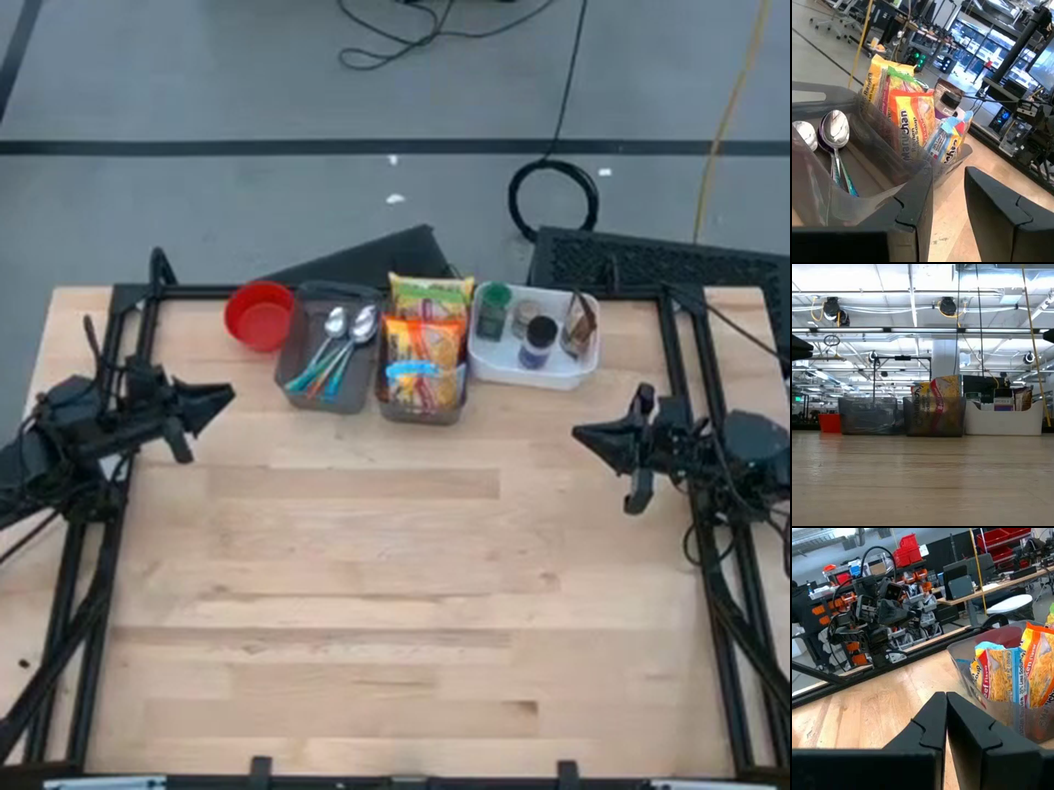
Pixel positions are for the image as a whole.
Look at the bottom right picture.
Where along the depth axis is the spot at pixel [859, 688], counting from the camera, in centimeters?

It's 71 cm away.

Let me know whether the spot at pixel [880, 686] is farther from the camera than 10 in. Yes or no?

yes

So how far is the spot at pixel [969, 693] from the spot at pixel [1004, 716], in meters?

My estimate is 0.19 m.

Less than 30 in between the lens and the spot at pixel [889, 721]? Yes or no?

yes

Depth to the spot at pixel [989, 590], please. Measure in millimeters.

About 2354 mm from the camera.

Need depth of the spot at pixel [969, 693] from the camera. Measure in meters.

Close to 0.48 m.

